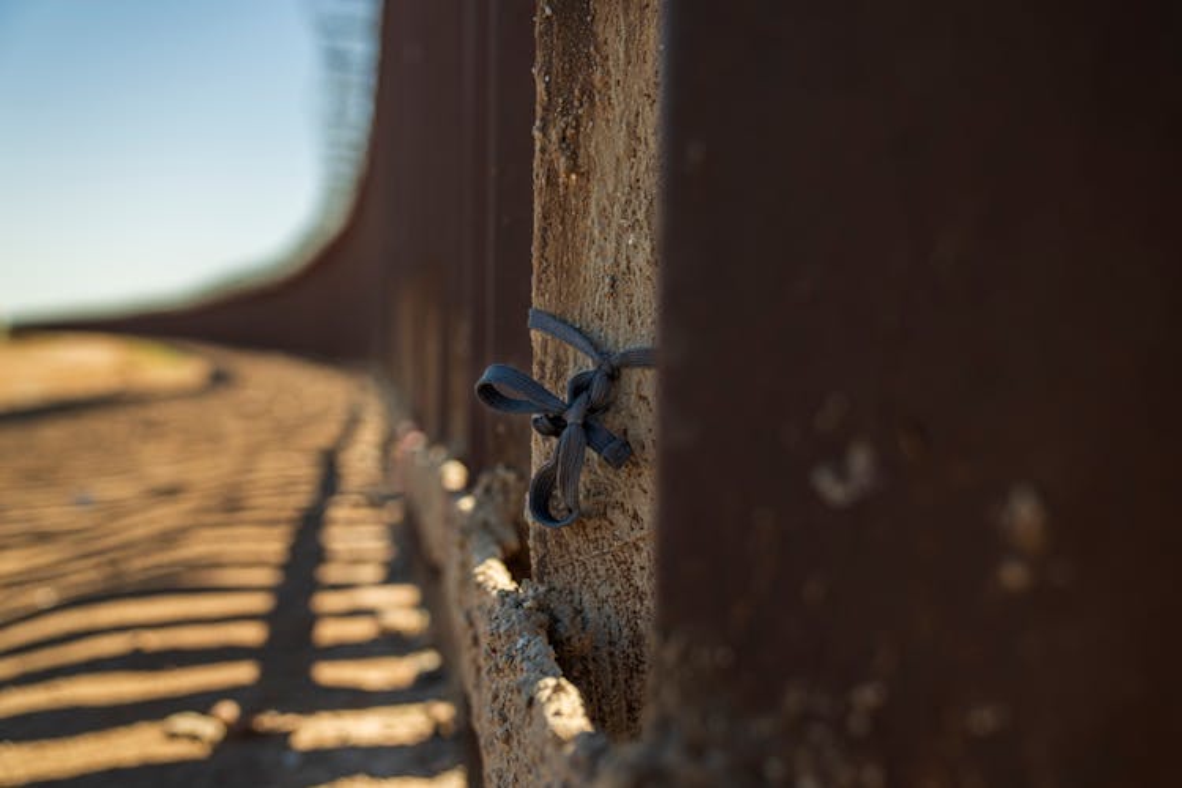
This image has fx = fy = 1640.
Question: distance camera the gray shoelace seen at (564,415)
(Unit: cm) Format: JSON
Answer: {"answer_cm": 60.2}

